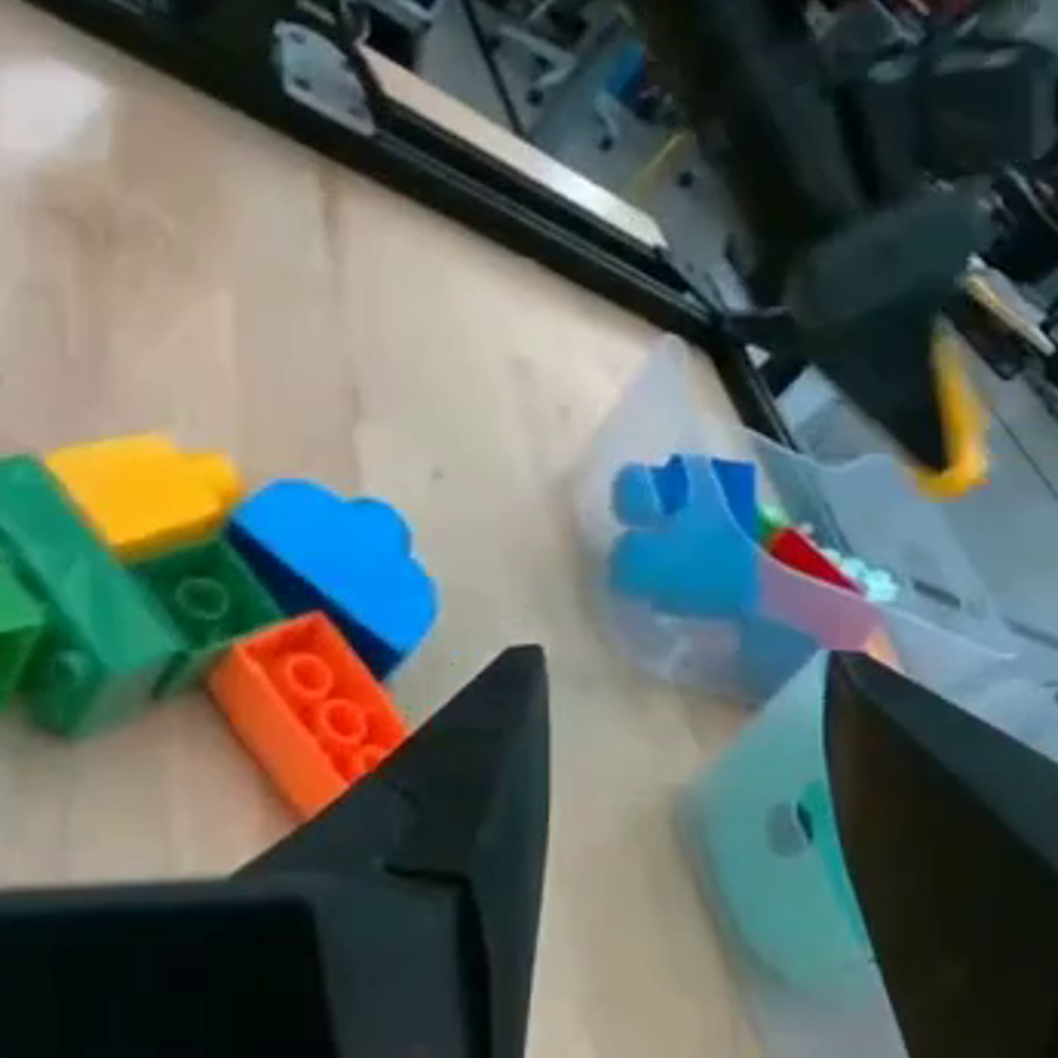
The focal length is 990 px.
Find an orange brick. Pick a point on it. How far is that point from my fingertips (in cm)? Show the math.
Where the fingertips would meet: pixel (700, 688), depth ≈ 10.9 cm
Orange brick: pixel (302, 697), depth ≈ 26.1 cm
Forward = object depth - fingertip depth = 26.1 - 10.9 = 15.2 cm
Right of the fingertips ≈ -9.0 cm
Down from the fingertips ≈ 2.8 cm
Distance = √(forward² + right² + down²) = √(15.2² + (-9.0)² + 2.8²) = 17.9 cm
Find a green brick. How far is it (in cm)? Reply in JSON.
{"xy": [7, 516], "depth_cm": 22.7}
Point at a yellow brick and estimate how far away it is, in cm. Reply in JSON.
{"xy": [157, 495], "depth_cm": 26.0}
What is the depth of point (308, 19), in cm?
51.7
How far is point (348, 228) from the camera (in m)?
0.49
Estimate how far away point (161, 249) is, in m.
0.38
